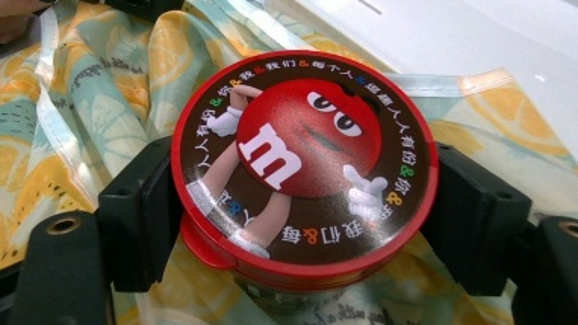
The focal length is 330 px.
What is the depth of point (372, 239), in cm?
7.0
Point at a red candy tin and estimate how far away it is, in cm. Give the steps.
Position in the image: (303, 164)
Edges: (173, 172), (436, 172)
Apparent size = 436 − 173 = 263 px
Physical size ≈ 6.2 cm
Distance = focal length × physical size / apparent size = 330 × 6.2 / 263 = 7.8 cm
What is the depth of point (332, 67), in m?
0.09
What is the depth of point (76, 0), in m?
0.17
